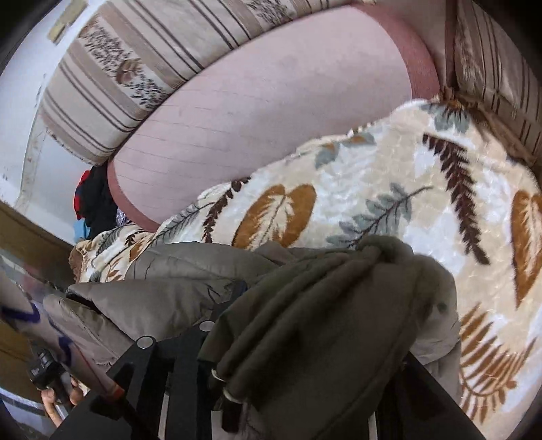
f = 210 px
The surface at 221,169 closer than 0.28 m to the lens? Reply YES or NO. NO
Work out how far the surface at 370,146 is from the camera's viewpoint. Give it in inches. 10.8 in
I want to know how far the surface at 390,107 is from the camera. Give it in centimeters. 27.0 cm
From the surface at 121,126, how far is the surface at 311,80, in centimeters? 37.7 cm
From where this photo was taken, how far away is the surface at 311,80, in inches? 10.0 in
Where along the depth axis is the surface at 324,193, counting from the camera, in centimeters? 27.6 cm
